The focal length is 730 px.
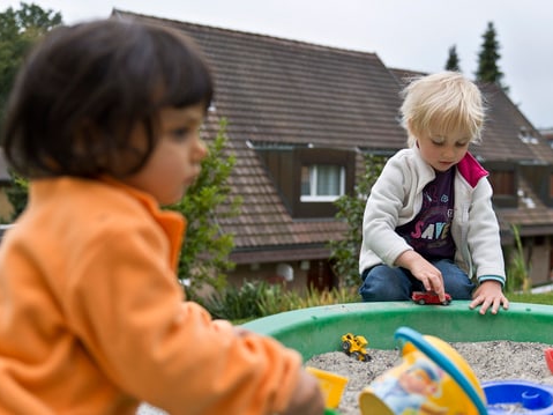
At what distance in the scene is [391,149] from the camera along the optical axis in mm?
14214

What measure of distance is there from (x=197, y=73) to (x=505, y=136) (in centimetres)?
1828

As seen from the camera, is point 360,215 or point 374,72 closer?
point 360,215

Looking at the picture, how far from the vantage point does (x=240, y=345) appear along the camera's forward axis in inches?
42.7

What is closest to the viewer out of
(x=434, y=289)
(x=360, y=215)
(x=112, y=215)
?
(x=112, y=215)

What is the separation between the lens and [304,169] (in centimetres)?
1223

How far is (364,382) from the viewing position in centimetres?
211

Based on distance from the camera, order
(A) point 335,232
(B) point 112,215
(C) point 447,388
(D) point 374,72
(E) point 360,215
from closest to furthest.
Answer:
(B) point 112,215, (C) point 447,388, (E) point 360,215, (A) point 335,232, (D) point 374,72

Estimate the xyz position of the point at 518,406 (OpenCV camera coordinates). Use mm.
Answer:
(607, 497, 1802)

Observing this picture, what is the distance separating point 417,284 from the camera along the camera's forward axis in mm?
2751

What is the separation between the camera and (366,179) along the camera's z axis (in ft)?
24.2

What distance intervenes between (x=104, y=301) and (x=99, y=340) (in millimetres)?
64

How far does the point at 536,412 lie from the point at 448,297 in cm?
90

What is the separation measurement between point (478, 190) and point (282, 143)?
10182 millimetres

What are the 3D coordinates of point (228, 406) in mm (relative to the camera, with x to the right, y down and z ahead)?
(-69, 282, 1040)

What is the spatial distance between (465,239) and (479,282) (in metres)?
0.17

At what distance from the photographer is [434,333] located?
2.49m

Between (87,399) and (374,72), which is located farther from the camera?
(374,72)

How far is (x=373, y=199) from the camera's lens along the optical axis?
2.60 meters

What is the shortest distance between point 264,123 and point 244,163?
124 cm

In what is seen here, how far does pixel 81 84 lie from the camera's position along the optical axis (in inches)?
38.6

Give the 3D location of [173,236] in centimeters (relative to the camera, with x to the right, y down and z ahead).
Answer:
(-16, 5, 116)

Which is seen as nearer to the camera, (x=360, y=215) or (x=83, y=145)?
(x=83, y=145)
